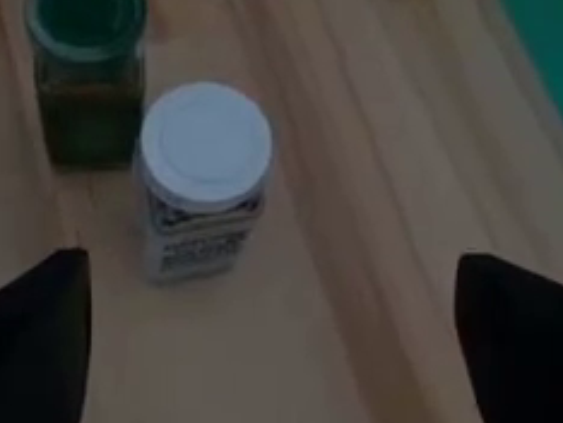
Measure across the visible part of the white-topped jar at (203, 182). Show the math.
Physical span ≈ 4.2 cm
Edge pixels: (140, 182), (263, 182)
Span in pixels = 263 - 140 = 123 px
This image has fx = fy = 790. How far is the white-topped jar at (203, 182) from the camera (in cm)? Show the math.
Distance from the camera = focal length × physical span / span in pixels = 790 × 4.2 / 123 = 27.0 cm
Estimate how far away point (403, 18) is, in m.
0.430
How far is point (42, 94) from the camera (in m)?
0.308
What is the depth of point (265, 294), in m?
0.357
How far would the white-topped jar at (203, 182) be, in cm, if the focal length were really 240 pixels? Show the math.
Distance from the camera = focal length × physical span / span in pixels = 240 × 4.2 / 123 = 8.2 cm
